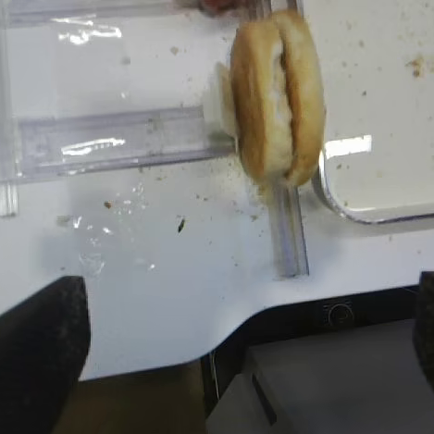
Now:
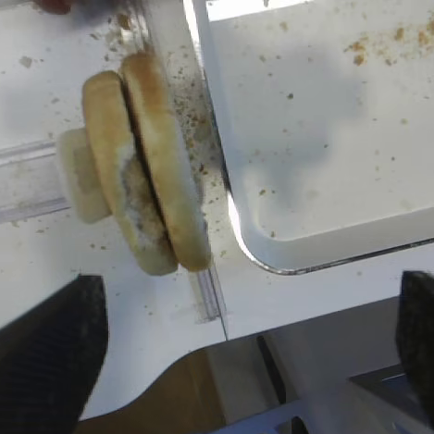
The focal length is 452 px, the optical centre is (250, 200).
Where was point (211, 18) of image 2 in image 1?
hidden
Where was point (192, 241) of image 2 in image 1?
[315, 122]
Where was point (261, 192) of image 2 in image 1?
[338, 167]
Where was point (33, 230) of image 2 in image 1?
[154, 178]
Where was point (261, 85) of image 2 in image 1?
[342, 84]
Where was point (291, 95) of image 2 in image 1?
[364, 93]
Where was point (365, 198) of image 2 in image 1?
[425, 180]
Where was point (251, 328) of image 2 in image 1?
[324, 290]
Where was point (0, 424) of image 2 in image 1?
on the gripper
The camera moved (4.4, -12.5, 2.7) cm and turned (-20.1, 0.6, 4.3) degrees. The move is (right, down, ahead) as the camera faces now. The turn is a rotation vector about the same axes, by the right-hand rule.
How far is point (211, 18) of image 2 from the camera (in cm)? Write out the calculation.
In image 1: hidden, so can't triangulate
Depth ~ 22.7 cm
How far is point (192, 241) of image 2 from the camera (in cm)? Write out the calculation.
In image 1: (315, 122)
Lens distortion: small
With the camera's turn undone = (315, 122) rotated by (20.1, -0.6, -4.3) degrees = (305, -65)
Shift in y = -65 - 241 = -306 px
Pixels from centre = -65 - 200 = -265 px
Depth = (focal length * move down - pixels from centre * move ahead) / shift = (452 * (-12.5) - (-265) * 2.7) / (-306) = (-5650 - (-715.5)) / (-306) = -4934.5 / (-306) = 16.1 cm
